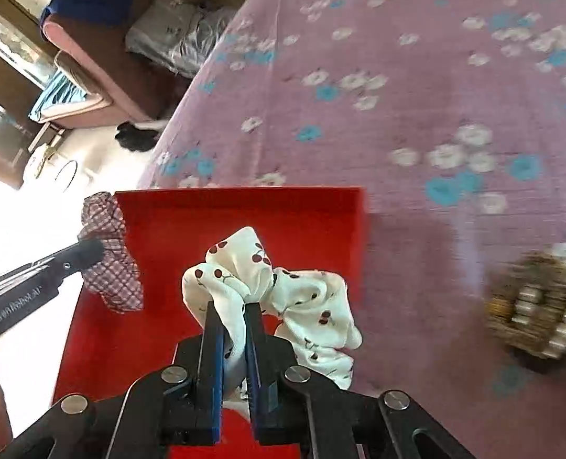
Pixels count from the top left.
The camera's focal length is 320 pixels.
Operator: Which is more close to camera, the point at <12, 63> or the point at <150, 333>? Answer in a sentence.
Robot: Pretty sure it's the point at <150, 333>.
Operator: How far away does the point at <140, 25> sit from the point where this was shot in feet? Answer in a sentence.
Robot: I'd say 4.1ft.
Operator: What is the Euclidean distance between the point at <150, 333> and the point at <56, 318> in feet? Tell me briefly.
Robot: Approximately 5.6ft.
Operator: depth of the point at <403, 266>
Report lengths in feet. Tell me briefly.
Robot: Maybe 0.7ft.
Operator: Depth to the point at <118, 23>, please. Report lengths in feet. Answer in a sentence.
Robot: It's about 4.1ft away.
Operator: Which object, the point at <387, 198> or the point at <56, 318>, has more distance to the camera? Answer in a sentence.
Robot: I think the point at <56, 318>.
